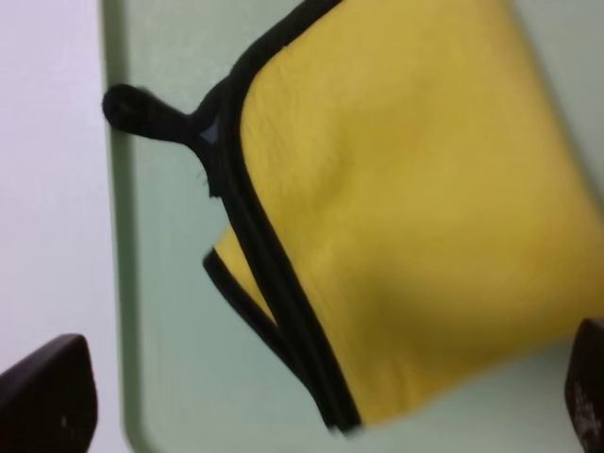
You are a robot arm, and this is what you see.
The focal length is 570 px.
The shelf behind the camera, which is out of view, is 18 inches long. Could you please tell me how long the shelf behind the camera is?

18 inches

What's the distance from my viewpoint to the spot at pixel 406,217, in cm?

24.3 cm, roughly.

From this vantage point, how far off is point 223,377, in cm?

Point 223,377 sits about 29.2 cm away.

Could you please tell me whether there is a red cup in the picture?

No, there is no red cup in view.

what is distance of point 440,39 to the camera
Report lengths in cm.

I'd estimate 22.8 cm.

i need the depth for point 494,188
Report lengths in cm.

23.6 cm or so.

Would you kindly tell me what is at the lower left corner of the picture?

It is a dark, rounded fingertip that appears to be part of the gripper.

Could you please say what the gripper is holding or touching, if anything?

The gripper does not appear to be holding or touching anything.

